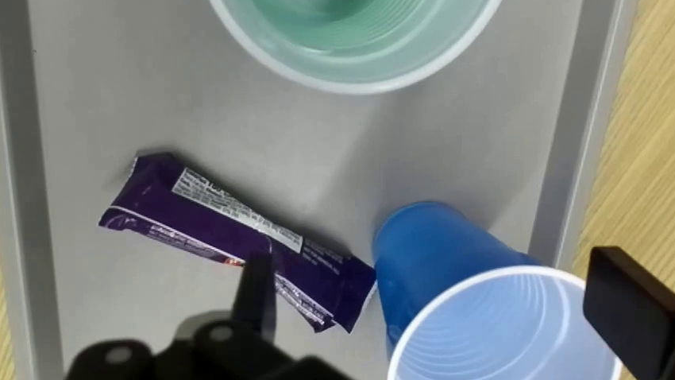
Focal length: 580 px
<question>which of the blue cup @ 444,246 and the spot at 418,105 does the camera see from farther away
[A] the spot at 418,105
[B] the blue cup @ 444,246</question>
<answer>A</answer>
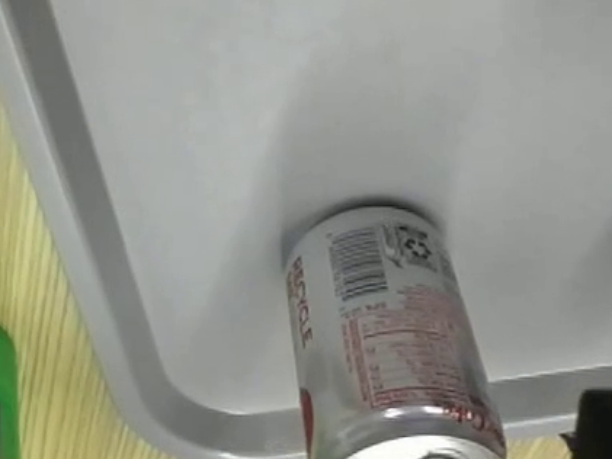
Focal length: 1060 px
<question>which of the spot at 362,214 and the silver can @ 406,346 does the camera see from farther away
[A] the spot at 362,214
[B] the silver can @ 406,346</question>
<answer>A</answer>
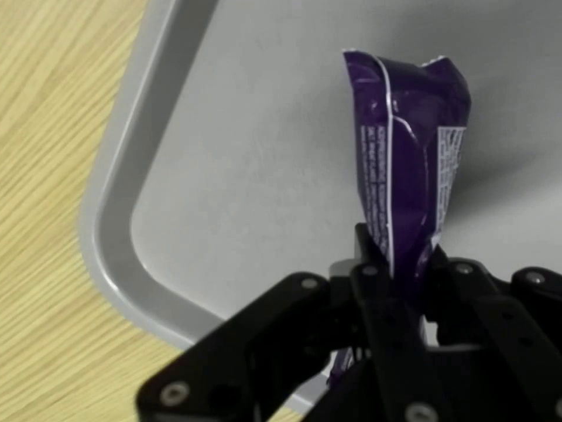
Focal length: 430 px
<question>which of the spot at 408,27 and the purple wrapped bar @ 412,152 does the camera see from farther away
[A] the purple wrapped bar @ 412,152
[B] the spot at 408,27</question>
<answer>B</answer>
